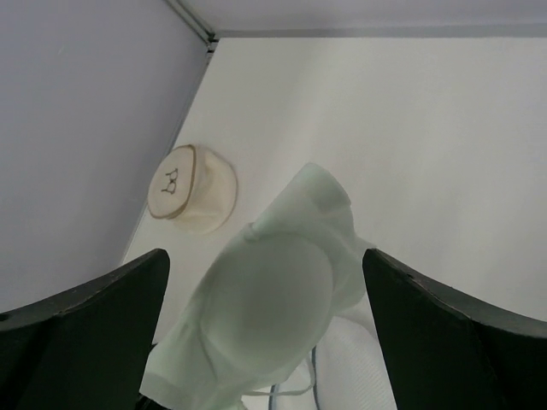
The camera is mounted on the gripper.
the depth at the bra seen at (272, 312)? A rough figure will do. 176 millimeters
Which has the larger distance to the camera, pixel (243, 207) or pixel (242, 354)? Pixel (243, 207)
Looking at this photo, is pixel (18, 313) or pixel (379, 177) farther from where the picture was taken? Pixel (379, 177)
How far is pixel (530, 322) from me, looking through this camera? A rough figure will do. 73 millimeters
Say how far the bra seen at (272, 312) is from pixel (273, 396). A rough figure will do. 371 millimeters
Is pixel (34, 41) more than 1000 millimeters from where the picture was taken? No
Guess how far pixel (273, 396) is from the lens. A rough figure will do. 478 millimeters
